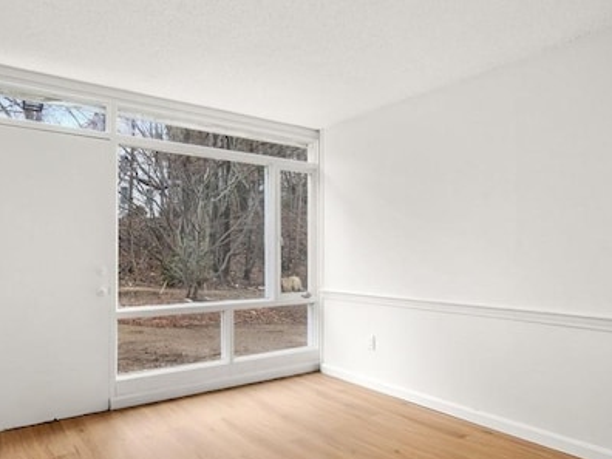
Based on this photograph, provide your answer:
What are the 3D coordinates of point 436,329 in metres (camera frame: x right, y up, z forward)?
(1.01, -0.78, 3.59)

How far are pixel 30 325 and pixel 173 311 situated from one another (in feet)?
3.47

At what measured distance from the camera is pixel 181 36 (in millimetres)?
2782

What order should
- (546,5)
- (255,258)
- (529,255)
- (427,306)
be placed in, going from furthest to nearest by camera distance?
(255,258) > (427,306) > (529,255) > (546,5)

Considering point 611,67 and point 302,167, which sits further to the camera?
point 302,167

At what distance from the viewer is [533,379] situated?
9.87ft

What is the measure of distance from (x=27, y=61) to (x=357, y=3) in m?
2.20

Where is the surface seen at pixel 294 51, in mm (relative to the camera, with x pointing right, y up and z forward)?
(-75, 1114, 3008)

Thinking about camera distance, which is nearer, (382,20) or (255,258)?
(382,20)

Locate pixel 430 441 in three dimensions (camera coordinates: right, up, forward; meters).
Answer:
(0.80, -1.37, 2.95)

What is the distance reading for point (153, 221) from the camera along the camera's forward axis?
3.83 m

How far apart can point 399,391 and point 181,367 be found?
185cm

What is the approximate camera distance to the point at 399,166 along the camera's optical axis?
398 centimetres

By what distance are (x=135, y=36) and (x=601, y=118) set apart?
2749 millimetres

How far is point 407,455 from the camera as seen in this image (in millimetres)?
2752

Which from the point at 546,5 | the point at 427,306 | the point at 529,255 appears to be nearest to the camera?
the point at 546,5

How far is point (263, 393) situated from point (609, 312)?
2.61 m

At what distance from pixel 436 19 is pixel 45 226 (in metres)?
2.86

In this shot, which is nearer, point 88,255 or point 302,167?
point 88,255

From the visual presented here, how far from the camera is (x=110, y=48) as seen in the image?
2.92 metres

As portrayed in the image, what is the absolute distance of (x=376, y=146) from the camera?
4.19 m

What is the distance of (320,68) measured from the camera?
3.28 m

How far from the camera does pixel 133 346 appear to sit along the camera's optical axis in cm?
371
